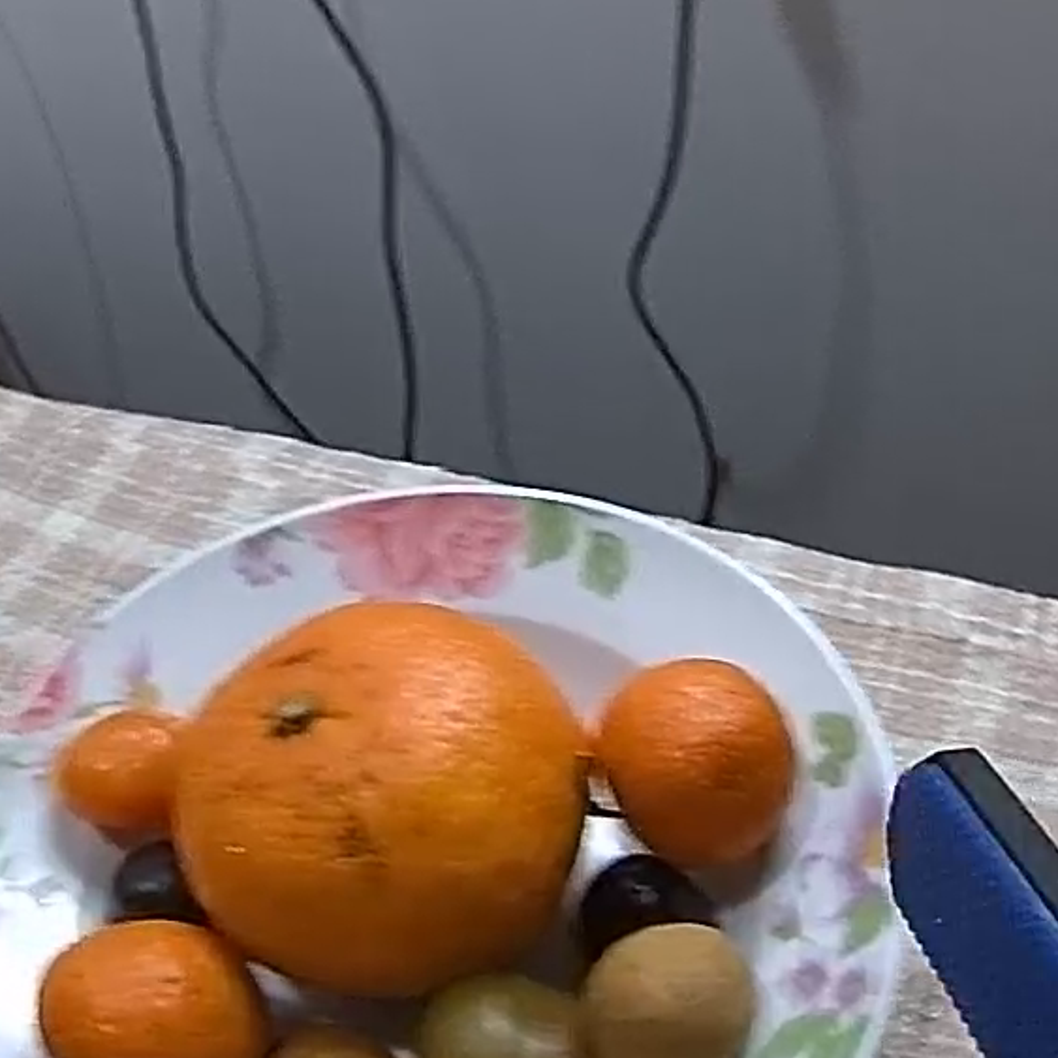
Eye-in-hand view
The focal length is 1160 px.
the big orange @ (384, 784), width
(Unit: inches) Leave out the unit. 2.7
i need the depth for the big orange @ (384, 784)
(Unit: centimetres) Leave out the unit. 17.0
